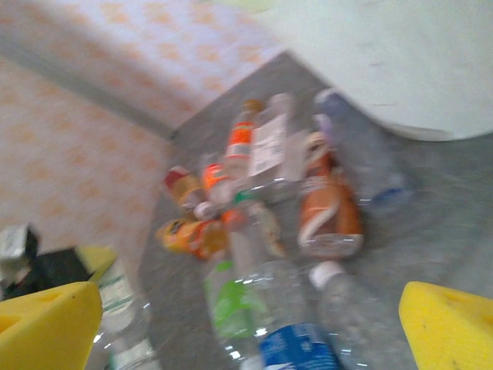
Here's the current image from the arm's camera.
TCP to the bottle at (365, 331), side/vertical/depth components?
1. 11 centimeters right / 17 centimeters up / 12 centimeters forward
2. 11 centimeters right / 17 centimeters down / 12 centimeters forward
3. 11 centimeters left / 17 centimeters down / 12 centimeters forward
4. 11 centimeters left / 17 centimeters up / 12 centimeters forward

2

